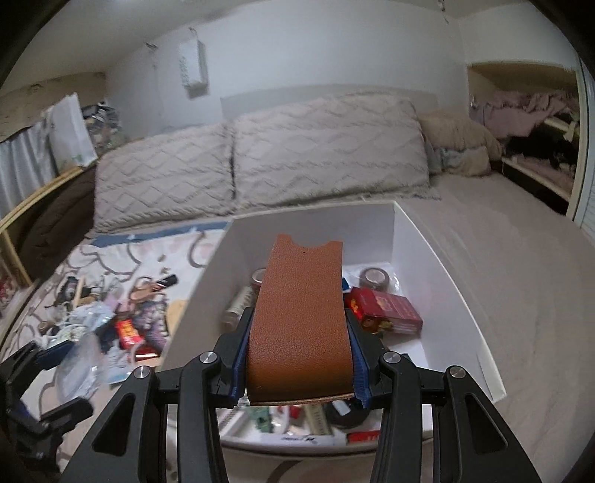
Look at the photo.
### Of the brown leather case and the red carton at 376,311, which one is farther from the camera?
the red carton

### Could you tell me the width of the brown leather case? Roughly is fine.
0.04 meters

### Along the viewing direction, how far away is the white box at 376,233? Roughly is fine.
0.36 meters

